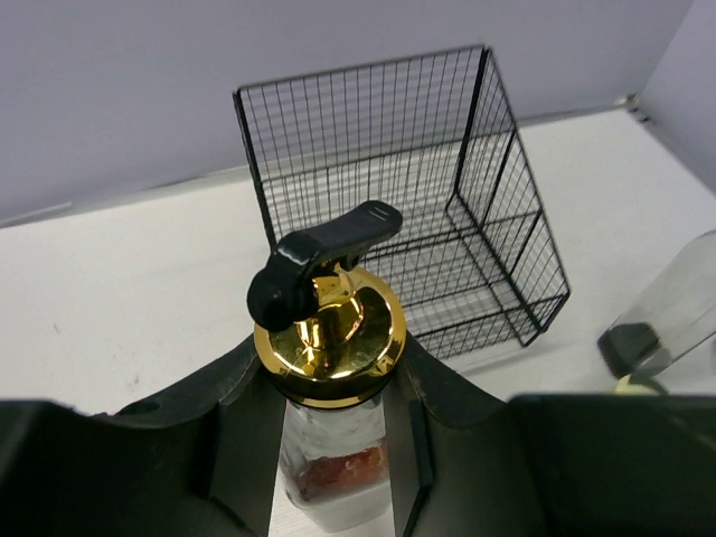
Q: Please determine whether the gold spout cap near (330, 330) is closer to the camera than the spot at (20, 395). (yes/no)
A: yes
Q: Please determine whether the spot at (99, 303) is closer to the camera than the spot at (103, 401). (yes/no)
A: no
Q: Please determine whether the spot at (688, 46) is closer to the camera than the spot at (651, 337). (yes/no)
A: no
